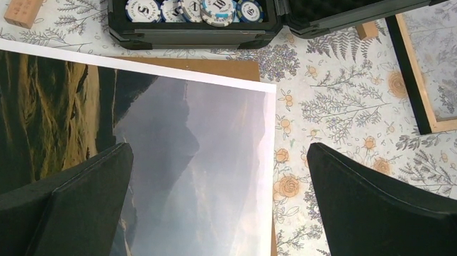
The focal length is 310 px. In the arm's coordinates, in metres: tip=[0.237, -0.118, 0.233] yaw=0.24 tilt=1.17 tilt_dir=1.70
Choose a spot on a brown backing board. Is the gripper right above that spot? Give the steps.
Brown backing board: at (240, 69)
Spot straight below the gripper: (175, 175)
Gap right in the image: about 0.080 m
Gap up in the image: about 0.140 m
Image right, in the arm's axes = (cos(yaw), sin(yaw)) = (cos(0.24), sin(0.24)) = (0.971, 0.238)
Image up, in the arm's axes = (-sin(yaw), cos(yaw)) = (-0.238, 0.971)
Move = gap right * image right + gap up * image up = 0.080 * (0.971, 0.238) + 0.140 * (-0.238, 0.971) = (0.044, 0.155) m
New position = tip + move = (0.237, -0.118) + (0.044, 0.155) = (0.281, 0.037) m
Distance to move = sqrt(0.044^2 + 0.155^2) = 0.161 m
Lined up (within 0.02 m)? 0.161 >= 0.02, so no
